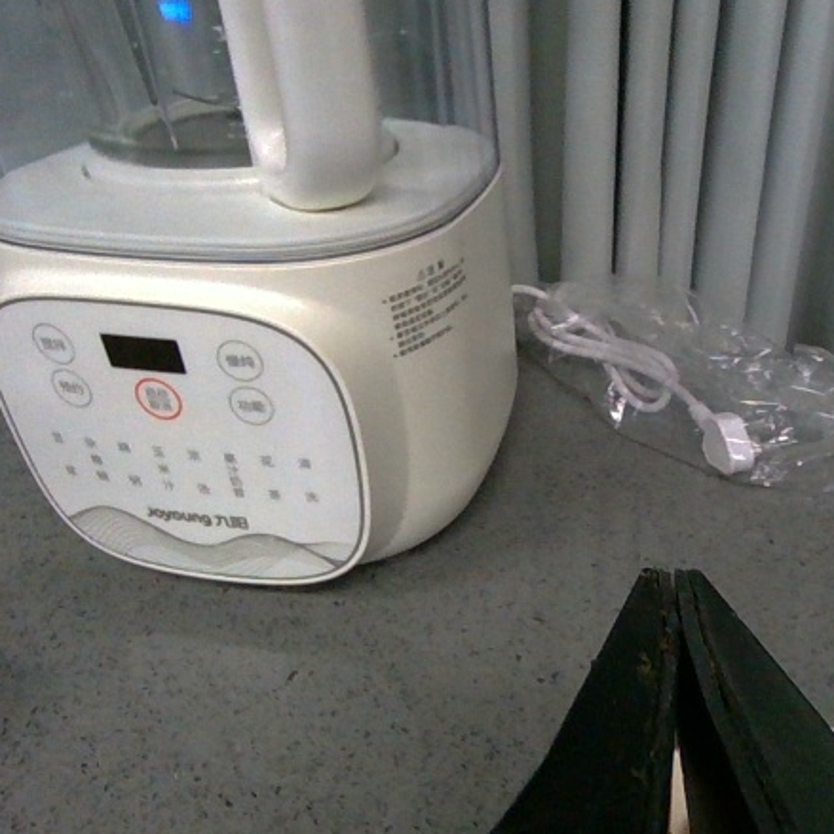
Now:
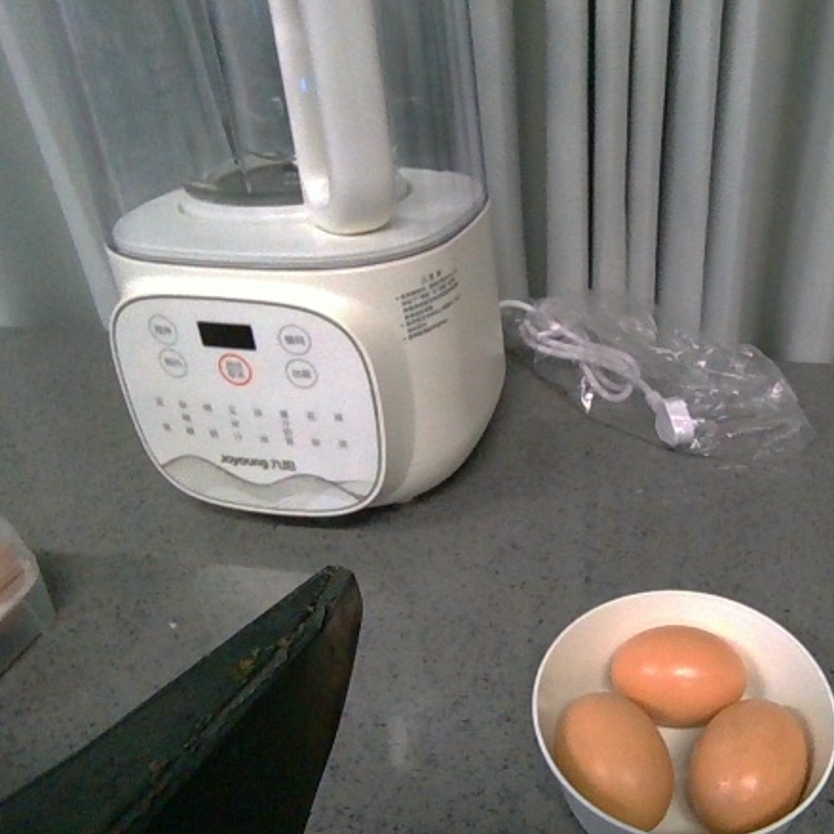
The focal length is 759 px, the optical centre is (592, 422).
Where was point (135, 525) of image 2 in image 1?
[42, 588]
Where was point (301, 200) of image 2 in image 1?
[248, 161]
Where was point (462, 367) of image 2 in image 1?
[470, 386]
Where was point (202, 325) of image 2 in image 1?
[108, 339]
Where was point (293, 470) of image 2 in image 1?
[245, 528]
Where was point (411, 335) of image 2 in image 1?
[403, 350]
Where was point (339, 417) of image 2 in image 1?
[305, 462]
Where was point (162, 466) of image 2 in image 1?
[69, 518]
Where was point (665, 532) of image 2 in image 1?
[731, 597]
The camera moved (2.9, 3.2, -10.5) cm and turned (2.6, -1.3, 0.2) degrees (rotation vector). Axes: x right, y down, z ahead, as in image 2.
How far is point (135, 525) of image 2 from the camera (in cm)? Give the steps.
In image 1: (42, 588)
Lens distortion: small
With the camera's turn undone = (42, 588) rotated by (-2.6, 1.3, -0.2) degrees = (63, 623)
Disparity in y = 623 − 525 = 98 px
Pixels from centre = 623 − 422 = 201 px
Depth = (focal length × move down − pixels from centre × move ahead) ÷ disparity = (759 × 3.2 − 201 × (-10.5)) ÷ 98 = (2428.8 − (-2110.5)) ÷ 98 = 4539.3 ÷ 98 = 46.3 cm
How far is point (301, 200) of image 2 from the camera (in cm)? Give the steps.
In image 1: (248, 161)
Lens distortion: small
With the camera's turn undone = (248, 161) rotated by (-2.6, 1.3, -0.2) degrees = (272, 202)
Disparity in x = 272 − 301 = -29 px
Pixels from centre = 272 − 592 = -320 px
Depth = (focal length × move right − pixels from centre × move ahead) ÷ disparity = (759 × 2.9 − (-320) × (-10.5)) ÷ (-29) = (2201.1 − 3360) ÷ (-29) = -1158.9 ÷ (-29) = 40.0 cm
